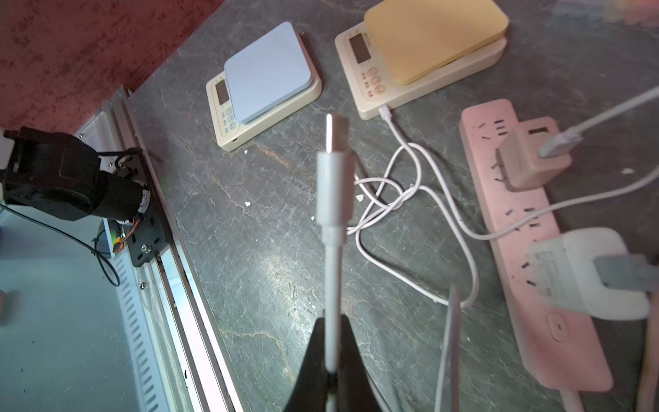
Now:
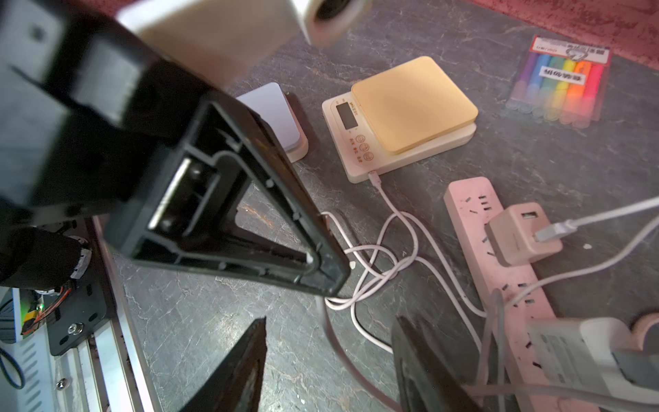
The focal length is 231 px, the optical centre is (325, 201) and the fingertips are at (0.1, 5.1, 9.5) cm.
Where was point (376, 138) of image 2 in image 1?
[388, 69]
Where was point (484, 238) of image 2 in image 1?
[494, 164]
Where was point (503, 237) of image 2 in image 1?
[510, 159]
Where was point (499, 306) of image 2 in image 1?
[497, 229]
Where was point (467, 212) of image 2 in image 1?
[478, 138]
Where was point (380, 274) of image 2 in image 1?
[385, 205]
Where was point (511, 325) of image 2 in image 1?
[509, 247]
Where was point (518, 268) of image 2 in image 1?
[528, 193]
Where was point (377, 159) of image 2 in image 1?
[388, 91]
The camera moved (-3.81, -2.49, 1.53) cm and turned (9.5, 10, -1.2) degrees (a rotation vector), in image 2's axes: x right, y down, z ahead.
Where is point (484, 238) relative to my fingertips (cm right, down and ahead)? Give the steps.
Match in image 1: (494, 164)
Lens distortion: small
Corrected for the turn = (494, 164) rotated by (-9.5, -10, 1.2) degrees = (437, 207)
Disparity in x = 437 - 484 = -47 px
Pixels from centre = 437 - 325 = 112 px
Depth = (focal length * move right - pixels from centre * move ahead) / disparity = (231 * (-3.81) - 112 * 1.53) / (-47) = (-880.11 - 171.36) / (-47) = -1051.47 / (-47) = 22.4 cm
Right of the camera: about 15.5 cm
Down from the camera: about 3.3 cm
Offset = (right, down, depth) - fingertips = (15.5, 3.3, 22.4) - (0.1, 5.1, 9.5) = (15.4, -1.8, 12.9) cm
If I closed now, would that point be between the fingertips? no
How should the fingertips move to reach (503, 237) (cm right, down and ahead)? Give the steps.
Match in image 1: (510, 159)
Lens distortion: small
Corrected for the turn = (510, 159) rotated by (-9.5, -10, 1.2) degrees = (450, 203)
Disparity in x = 450 - 503 = -53 px
Pixels from centre = 450 - 325 = 125 px
Depth = (focal length * move right - pixels from centre * move ahead) / disparity = (231 * (-3.81) - 125 * 1.53) / (-53) = (-880.11 - 191.25) / (-53) = -1071.36 / (-53) = 20.2 cm
Right of the camera: about 15.6 cm
Down from the camera: about 2.9 cm
Offset = (right, down, depth) - fingertips = (15.6, 2.9, 20.2) - (0.1, 5.1, 9.5) = (15.5, -2.2, 10.7) cm
If I closed now, would that point be between the fingertips? no
